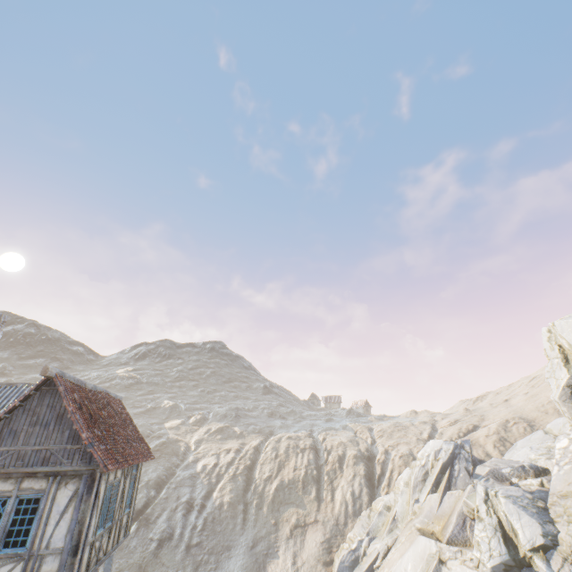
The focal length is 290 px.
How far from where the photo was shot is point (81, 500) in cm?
884

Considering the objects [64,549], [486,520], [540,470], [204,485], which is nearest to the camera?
[64,549]

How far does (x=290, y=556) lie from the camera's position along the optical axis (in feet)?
87.2

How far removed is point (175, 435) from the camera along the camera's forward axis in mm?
50062

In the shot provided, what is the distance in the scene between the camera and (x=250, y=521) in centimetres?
3084

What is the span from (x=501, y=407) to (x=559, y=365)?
116 ft

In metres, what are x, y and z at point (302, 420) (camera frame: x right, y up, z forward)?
(3.88, -31.54, 67.06)

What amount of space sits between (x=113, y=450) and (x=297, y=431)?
162 ft

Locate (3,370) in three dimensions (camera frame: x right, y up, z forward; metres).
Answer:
(-72.70, -21.71, 73.50)

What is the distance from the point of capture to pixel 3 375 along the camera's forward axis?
7212 centimetres

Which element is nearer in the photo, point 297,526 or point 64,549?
point 64,549

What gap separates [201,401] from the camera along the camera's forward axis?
74.2 metres

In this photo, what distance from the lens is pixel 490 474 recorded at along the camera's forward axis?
2286cm

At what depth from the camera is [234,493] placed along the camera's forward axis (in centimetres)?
3447

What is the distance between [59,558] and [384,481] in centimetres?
3538

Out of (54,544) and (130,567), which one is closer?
(54,544)

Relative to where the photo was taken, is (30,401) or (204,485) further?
(204,485)

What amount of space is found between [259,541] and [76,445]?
2812cm

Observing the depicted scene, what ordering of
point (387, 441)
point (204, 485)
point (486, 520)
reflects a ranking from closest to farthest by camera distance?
1. point (486, 520)
2. point (204, 485)
3. point (387, 441)

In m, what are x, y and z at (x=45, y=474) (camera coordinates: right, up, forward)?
(-7.53, -5.88, 8.94)

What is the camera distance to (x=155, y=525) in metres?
29.2

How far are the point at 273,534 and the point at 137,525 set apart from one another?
543 inches

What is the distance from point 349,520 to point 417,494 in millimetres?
8685
